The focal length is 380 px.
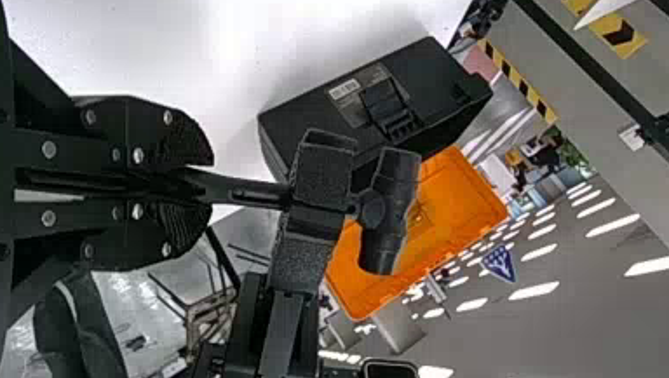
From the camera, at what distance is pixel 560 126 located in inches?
98.98

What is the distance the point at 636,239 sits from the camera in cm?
541.4

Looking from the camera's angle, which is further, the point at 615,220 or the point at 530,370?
the point at 615,220

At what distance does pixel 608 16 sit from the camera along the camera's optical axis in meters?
1.990

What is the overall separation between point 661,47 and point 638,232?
4.624 metres

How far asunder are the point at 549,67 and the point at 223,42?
8.459 ft

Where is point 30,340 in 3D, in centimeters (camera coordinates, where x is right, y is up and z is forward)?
(-228.6, -114.2, 281.2)

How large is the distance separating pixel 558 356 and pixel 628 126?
3451 mm

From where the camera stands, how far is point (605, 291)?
16.055ft

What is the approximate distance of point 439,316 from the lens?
7.641 metres

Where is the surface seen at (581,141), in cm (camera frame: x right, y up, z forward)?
(159.7, 30.6, 244.1)

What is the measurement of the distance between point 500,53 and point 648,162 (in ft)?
3.732

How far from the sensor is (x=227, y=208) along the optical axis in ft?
2.536

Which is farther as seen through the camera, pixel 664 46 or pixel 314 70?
pixel 664 46

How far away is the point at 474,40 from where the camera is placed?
2551 mm

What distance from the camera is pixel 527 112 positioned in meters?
6.904

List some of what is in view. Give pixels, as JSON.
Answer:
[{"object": "black hammer", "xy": [389, 211]}]

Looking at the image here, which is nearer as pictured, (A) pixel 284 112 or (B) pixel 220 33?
(B) pixel 220 33
